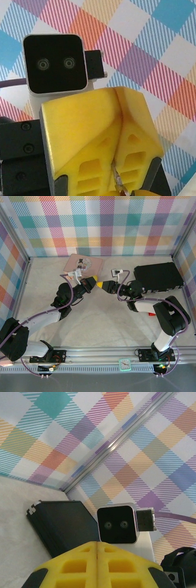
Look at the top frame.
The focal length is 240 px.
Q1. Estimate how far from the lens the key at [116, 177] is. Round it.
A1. Roughly 10cm

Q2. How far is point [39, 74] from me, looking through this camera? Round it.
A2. Roughly 17cm

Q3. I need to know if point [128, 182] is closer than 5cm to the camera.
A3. Nope

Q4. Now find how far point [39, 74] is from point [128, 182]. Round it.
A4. Roughly 10cm

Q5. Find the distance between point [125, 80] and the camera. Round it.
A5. Roughly 67cm

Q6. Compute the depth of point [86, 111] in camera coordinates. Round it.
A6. Roughly 9cm

